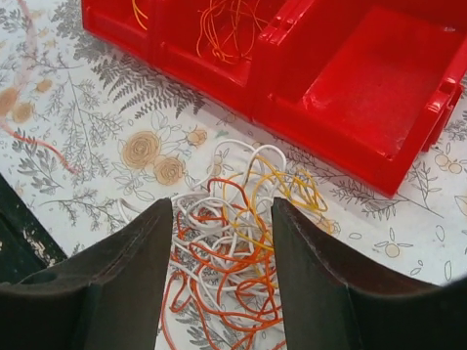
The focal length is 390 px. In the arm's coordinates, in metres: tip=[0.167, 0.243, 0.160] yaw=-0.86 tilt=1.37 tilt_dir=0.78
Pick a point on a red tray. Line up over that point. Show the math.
Red tray: at (352, 70)
Going straight down, the gripper lands at: (286, 277)
Error right in the picture ≈ 0.069 m
Error up in the picture ≈ 0.169 m
Picture right, in the arm's axes = (cos(yaw), sin(yaw)) = (cos(-0.86), sin(-0.86)) = (0.652, -0.758)
Picture up, in the arm's axes = (-sin(yaw), cos(yaw)) = (0.758, 0.652)
Move = error right × picture right + error up × picture up = 0.069 × (0.652, -0.758) + 0.169 × (0.758, 0.652) = (0.173, 0.058) m
Target = tip + move = (0.167, 0.243) + (0.173, 0.058) = (0.340, 0.301) m
Distance to move = √(0.173² + 0.058²) = 0.182 m
Already lined up (within 0.02 m)? 0.182 ≥ 0.02, so no
